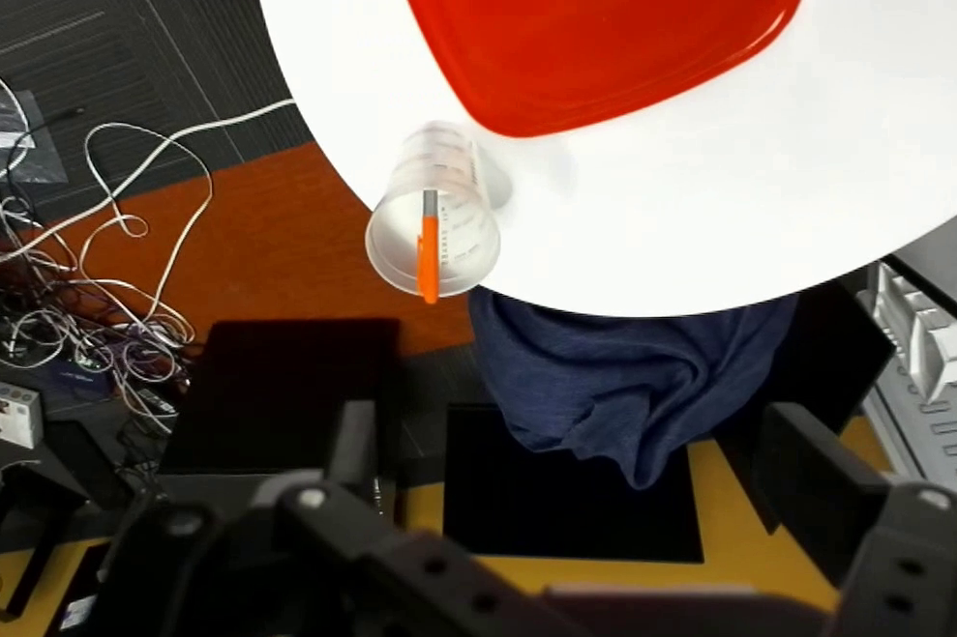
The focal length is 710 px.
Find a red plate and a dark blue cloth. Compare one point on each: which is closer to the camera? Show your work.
Red plate: pixel (555, 64), depth: about 49.9 cm
Dark blue cloth: pixel (612, 388), depth: about 82.9 cm
Compare the depths: 49.9 < 82.9
Closer: red plate
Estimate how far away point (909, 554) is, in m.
0.09
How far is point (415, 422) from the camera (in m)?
1.83
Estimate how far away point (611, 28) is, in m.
0.48
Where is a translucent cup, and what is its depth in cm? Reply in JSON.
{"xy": [444, 165], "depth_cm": 47.8}
